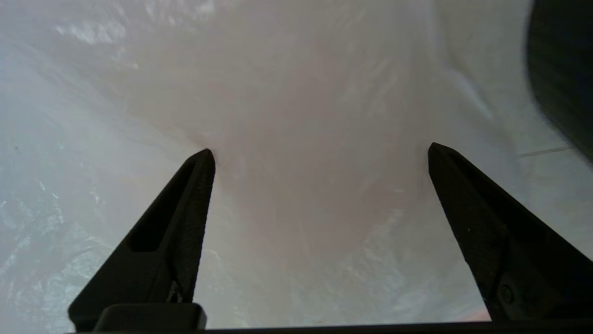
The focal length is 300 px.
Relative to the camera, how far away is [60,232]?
0.187 meters

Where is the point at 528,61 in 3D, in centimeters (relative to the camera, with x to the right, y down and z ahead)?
(14.0, -6.5, 17.8)

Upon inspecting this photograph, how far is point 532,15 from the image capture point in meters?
0.166

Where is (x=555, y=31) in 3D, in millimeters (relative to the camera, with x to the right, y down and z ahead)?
(140, -74, 159)

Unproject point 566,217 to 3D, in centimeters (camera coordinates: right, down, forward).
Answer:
(23.1, 4.0, 25.2)

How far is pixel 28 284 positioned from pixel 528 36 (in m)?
0.339

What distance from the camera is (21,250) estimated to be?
0.188 metres

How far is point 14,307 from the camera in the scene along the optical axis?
19.2cm

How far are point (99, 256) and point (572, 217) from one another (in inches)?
14.39

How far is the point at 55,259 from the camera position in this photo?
0.191m

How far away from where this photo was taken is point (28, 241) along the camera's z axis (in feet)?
0.612

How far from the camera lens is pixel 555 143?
8.45 inches

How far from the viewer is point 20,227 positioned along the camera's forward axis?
184 millimetres

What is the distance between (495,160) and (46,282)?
1.054ft

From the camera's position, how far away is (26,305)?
193mm
